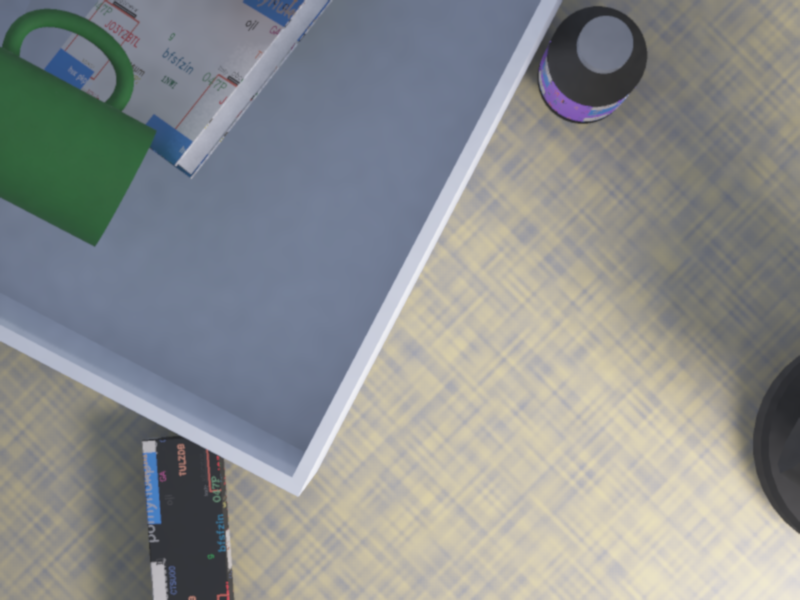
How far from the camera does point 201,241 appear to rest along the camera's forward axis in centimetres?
120.3

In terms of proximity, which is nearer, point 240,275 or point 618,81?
point 618,81

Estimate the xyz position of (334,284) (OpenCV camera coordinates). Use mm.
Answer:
(-41, -10, 1202)

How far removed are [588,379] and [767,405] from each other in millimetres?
110

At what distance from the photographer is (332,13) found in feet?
3.960

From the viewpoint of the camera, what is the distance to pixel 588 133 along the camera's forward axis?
3.963 ft

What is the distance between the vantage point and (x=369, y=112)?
120.5cm

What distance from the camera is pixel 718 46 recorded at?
1.209 metres

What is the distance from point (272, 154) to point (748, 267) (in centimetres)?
30.3

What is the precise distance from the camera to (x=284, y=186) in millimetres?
1204

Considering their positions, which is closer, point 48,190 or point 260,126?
point 48,190

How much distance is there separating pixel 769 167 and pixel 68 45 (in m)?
0.435

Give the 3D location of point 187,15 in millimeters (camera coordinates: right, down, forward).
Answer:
(-120, -161, 1096)

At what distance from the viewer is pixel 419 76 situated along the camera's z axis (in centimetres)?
120.6

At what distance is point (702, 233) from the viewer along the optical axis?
47.48 inches

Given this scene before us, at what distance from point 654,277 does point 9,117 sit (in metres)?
0.423

